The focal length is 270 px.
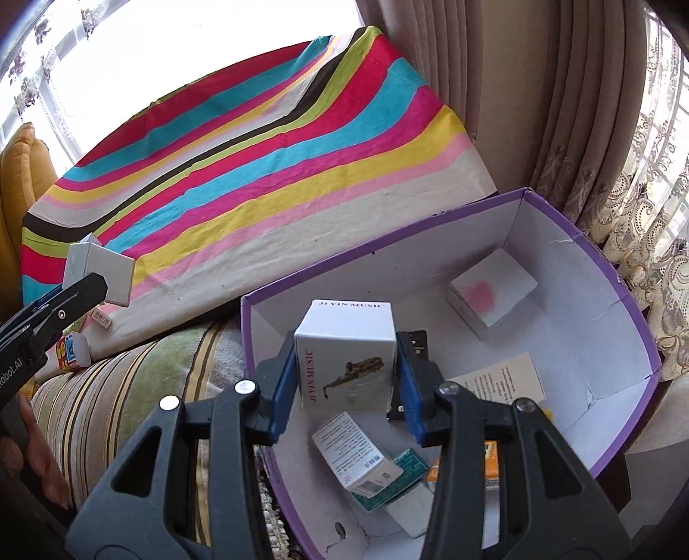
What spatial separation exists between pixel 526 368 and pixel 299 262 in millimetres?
218

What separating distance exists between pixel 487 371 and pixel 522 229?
16.2 cm

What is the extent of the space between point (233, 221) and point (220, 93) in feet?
1.584

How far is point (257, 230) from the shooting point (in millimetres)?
250

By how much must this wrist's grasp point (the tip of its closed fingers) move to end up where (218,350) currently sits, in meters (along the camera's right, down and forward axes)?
(-0.106, 0.030, 0.059)

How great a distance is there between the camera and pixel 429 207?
23.3 cm

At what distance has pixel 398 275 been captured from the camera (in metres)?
0.253

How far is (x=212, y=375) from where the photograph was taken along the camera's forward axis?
166mm

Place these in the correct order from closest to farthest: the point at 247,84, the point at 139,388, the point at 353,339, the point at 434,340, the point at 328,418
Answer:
the point at 353,339 < the point at 139,388 < the point at 328,418 < the point at 434,340 < the point at 247,84

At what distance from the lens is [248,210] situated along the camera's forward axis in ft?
0.893

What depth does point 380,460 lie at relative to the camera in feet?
0.490

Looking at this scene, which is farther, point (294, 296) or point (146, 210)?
point (146, 210)

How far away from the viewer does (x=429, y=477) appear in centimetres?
15.2

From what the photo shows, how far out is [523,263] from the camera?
0.878 ft

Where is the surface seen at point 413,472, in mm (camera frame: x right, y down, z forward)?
(54, 171, 168)

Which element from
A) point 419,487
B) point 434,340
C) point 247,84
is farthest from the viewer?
point 247,84

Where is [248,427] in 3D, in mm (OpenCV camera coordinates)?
(-29, 45, 61)

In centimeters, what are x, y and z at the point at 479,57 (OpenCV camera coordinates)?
(30.4, -48.9, 41.0)

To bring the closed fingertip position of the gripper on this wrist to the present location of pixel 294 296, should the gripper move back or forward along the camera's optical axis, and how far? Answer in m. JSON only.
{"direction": "forward", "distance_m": 0.086}

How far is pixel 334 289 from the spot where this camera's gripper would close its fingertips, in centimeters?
10.3

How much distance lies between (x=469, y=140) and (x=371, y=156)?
0.396 ft

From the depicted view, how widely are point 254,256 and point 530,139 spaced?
3.073ft

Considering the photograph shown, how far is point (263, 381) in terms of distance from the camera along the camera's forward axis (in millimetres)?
80

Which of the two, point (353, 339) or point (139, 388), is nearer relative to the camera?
point (353, 339)

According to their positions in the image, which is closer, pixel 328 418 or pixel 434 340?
pixel 328 418

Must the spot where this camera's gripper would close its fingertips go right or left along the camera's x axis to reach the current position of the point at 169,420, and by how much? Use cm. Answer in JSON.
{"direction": "left", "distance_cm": 5.2}

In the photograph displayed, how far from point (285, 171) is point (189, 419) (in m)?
0.300
